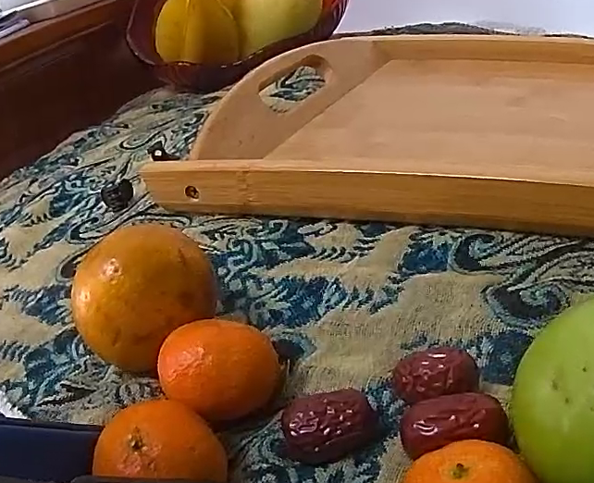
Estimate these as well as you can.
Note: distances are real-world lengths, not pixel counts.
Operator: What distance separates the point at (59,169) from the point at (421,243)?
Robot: 33.6 centimetres
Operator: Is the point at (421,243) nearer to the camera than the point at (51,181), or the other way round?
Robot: the point at (421,243)
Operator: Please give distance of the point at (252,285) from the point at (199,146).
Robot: 10.0 centimetres
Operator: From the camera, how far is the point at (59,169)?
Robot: 50.8 centimetres
